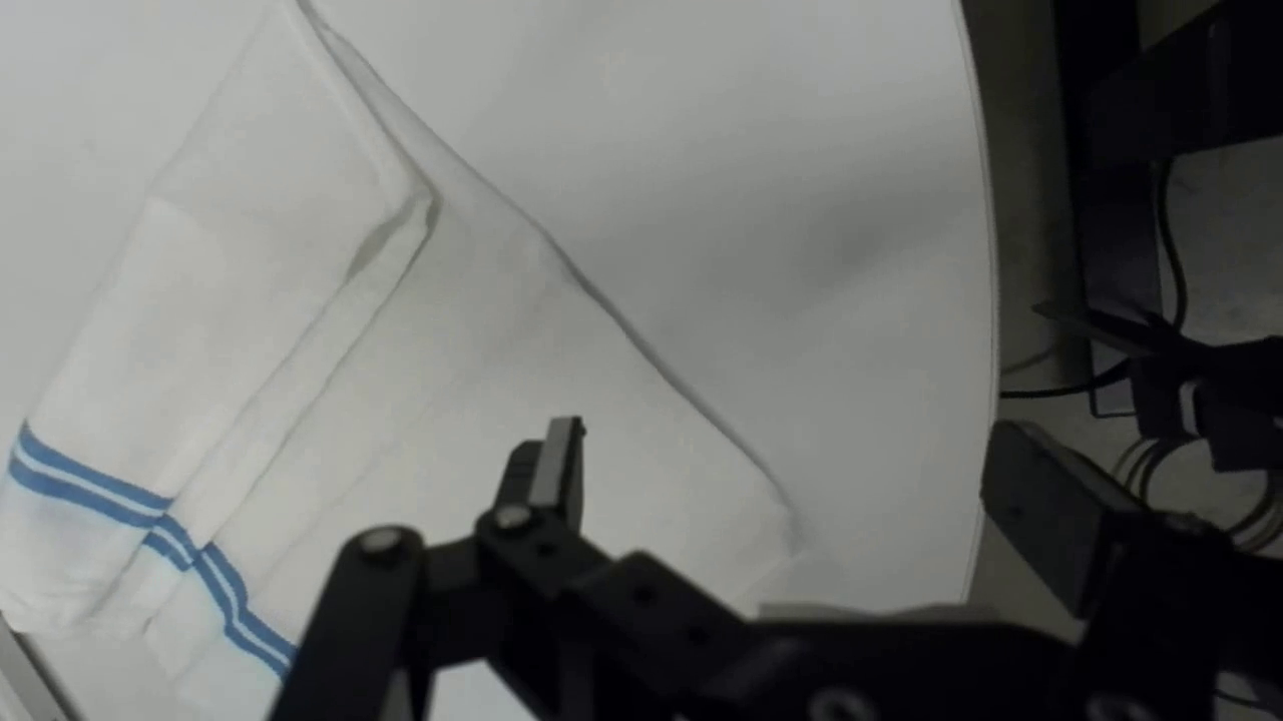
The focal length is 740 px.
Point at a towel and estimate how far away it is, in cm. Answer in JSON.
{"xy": [278, 233], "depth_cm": 31.4}
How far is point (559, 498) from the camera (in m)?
0.124
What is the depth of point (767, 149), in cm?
24.3
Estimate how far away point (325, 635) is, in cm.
9.0
